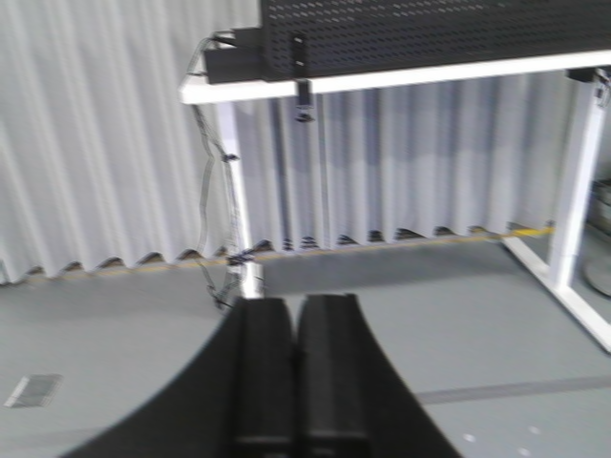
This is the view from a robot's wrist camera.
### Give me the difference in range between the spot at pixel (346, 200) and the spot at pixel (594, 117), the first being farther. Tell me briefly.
The spot at pixel (346, 200) is farther by 1.9 feet.

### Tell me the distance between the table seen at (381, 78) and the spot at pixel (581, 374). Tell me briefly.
Straight line: 3.3 feet.

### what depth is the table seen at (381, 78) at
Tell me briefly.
I'd say 3.3 feet.

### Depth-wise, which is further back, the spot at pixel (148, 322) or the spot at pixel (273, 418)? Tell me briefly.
My answer is the spot at pixel (148, 322).

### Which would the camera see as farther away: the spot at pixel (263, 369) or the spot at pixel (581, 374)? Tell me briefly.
The spot at pixel (581, 374) is deeper.

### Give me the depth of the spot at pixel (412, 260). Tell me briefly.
It's roughly 6.2 feet from the lens.

